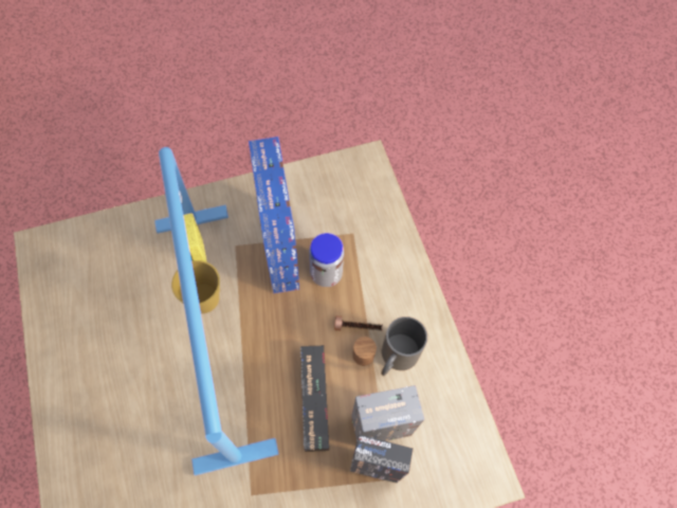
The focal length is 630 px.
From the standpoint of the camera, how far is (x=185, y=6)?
8.212 ft

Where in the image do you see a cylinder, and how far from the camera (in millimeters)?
[364,350], 1215 millimeters

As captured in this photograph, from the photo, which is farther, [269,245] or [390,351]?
[390,351]

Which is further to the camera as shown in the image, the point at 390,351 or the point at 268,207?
the point at 390,351

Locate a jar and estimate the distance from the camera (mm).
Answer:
(326,259), 1211 mm

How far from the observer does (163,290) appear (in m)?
1.315

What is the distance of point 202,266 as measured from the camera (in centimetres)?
111.6

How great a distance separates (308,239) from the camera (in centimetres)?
137.3

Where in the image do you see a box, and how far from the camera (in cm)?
[275, 213], 107.7 cm

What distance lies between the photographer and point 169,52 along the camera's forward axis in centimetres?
240.3

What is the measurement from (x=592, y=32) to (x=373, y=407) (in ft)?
6.655

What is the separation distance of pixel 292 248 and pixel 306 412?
0.312m

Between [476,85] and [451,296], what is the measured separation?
85.3cm

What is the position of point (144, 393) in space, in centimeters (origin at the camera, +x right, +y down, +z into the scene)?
(-38.2, 27.4, 122.4)

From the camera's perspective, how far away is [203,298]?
1.155m

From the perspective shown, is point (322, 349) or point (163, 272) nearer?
point (322, 349)

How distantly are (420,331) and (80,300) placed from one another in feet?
2.315

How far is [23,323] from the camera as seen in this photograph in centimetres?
127.7

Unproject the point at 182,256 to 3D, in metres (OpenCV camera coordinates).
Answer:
(-0.262, 0.005, 1.045)

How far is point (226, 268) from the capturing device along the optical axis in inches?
52.77
